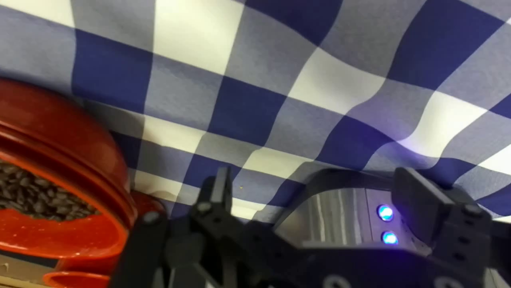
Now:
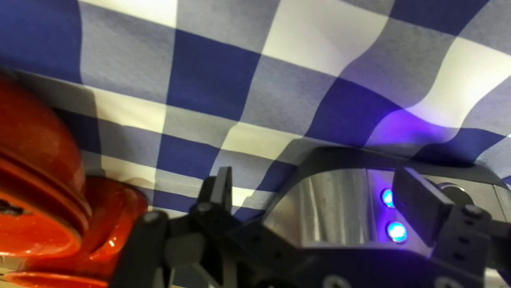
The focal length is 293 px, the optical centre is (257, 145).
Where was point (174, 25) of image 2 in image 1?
[223, 73]
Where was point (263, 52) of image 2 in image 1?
[289, 95]
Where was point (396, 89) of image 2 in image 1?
[390, 126]
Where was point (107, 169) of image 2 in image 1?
[137, 182]
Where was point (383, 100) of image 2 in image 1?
[379, 134]
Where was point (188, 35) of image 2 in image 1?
[233, 81]
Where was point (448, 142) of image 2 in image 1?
[430, 168]
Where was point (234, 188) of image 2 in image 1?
[248, 202]
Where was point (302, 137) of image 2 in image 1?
[313, 160]
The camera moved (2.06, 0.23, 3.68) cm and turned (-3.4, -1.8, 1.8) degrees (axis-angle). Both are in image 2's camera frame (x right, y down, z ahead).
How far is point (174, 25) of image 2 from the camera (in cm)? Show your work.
In image 1: (223, 73)
Lens distortion: small
Without the rotation = (223, 73) rotated by (3.4, 1.8, -1.8) degrees = (229, 56)
Disparity in x = 229 − 174 = 55 px
Pixels from centre = 229 − 257 = -28 px
Depth = (focal length × move right − pixels from centre × move ahead) ÷ disparity = (293 × 2.06 − (-28) × 3.68) ÷ 55 = (603.58 − (-103.04)) ÷ 55 = 706.62 ÷ 55 = 12.8 cm
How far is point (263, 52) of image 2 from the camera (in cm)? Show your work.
In image 1: (289, 95)
Lens distortion: small
Without the rotation = (289, 95) rotated by (3.4, 1.8, -1.8) degrees = (297, 76)
Disparity in x = 297 − 263 = 34 px
Pixels from centre = 297 − 257 = 40 px
Depth = (focal length × move right − pixels from centre × move ahead) ÷ disparity = (293 × 2.06 − 40 × 3.68) ÷ 34 = (603.58 − 147.2) ÷ 34 = 456.38 ÷ 34 = 13.4 cm
